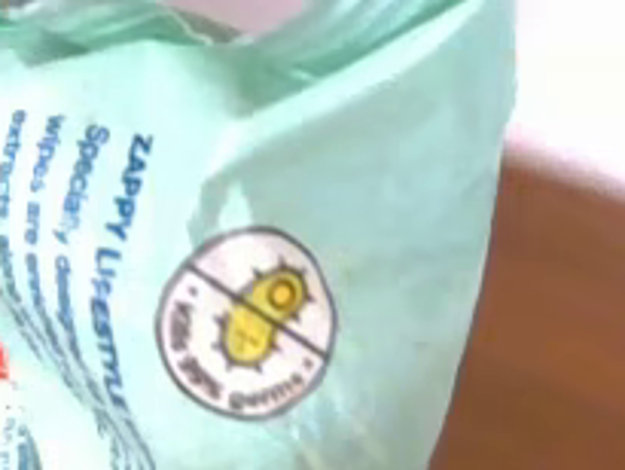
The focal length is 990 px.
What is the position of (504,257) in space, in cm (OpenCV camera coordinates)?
(11.5, 1.5, 60.8)

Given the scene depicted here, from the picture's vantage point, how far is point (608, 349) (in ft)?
1.912

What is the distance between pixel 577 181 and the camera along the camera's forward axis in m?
0.644

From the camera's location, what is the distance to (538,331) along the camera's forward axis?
1.917 feet

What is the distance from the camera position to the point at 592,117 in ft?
2.090

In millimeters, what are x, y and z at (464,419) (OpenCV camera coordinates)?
(84, 103, 551)

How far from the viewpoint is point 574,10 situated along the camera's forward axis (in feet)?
1.902

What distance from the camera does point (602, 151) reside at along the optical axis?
0.653 metres

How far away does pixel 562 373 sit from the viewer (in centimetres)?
57.1

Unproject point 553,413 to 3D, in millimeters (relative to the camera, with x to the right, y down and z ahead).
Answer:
(134, 100, 557)

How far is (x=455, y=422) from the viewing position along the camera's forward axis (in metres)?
0.549

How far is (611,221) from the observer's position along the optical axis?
0.630m
